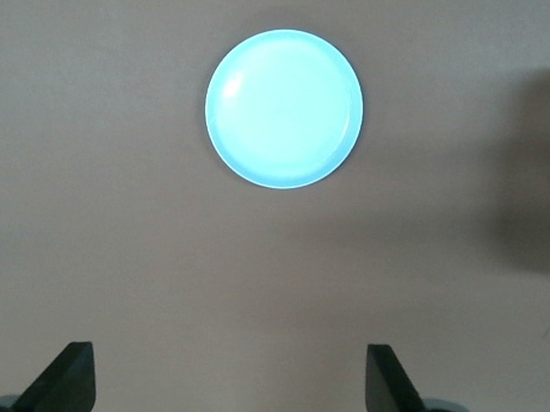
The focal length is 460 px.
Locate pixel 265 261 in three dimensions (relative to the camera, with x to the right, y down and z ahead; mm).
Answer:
(-13, 72, 604)

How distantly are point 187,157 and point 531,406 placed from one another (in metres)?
0.572

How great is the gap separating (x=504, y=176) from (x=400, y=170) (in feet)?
0.423

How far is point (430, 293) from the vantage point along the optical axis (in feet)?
2.006

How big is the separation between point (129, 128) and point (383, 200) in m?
0.331

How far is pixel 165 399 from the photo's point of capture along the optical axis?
64.6 cm

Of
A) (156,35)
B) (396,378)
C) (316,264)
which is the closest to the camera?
(396,378)

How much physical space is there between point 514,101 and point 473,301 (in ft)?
0.848

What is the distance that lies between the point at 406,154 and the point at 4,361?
613 mm

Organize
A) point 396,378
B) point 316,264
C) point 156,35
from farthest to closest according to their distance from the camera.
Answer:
point 316,264, point 156,35, point 396,378

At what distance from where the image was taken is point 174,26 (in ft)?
1.784

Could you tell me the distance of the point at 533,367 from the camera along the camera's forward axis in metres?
0.632

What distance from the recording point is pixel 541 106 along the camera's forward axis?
1.844 feet

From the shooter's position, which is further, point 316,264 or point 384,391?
point 316,264

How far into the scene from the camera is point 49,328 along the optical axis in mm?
624

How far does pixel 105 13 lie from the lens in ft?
1.773

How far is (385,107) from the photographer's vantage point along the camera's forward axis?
22.18 inches

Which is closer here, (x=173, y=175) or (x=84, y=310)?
(x=173, y=175)

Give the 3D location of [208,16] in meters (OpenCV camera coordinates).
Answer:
(-0.080, -0.226, 0.541)

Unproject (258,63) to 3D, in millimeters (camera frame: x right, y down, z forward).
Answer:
(-20, -170, 547)

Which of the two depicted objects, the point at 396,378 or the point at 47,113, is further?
the point at 47,113

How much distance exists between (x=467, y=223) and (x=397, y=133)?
14.6cm

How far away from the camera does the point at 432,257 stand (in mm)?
602
